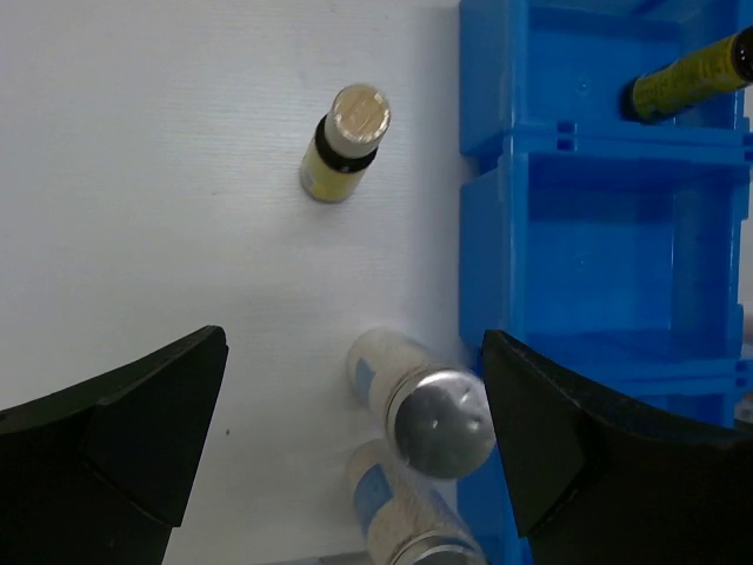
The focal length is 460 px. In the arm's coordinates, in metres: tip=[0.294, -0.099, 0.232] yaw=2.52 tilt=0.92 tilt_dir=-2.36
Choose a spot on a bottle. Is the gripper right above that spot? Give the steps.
Bottle: pixel (720, 70)
Where the gripper would land: (302, 312)
Gap right in the picture: about 0.276 m
Gap up in the picture: about 0.171 m
Picture right, in the arm's axes = (cos(yaw), sin(yaw)) = (cos(2.52), sin(2.52)) = (-0.813, 0.582)
Picture up, in the arm's axes = (-sin(yaw), cos(yaw)) = (-0.582, -0.813)
Move = gap right * picture right + gap up * picture up = 0.276 * (-0.813, 0.582) + 0.171 * (-0.582, -0.813) = (-0.324, 0.022) m
Goal = tip + move = (0.294, -0.099) + (-0.324, 0.022) = (-0.030, -0.077) m
Distance to move = sqrt((-0.324)^2 + 0.022^2) = 0.325 m
Lined up (within 0.02 m)? 0.325 >= 0.02, so no
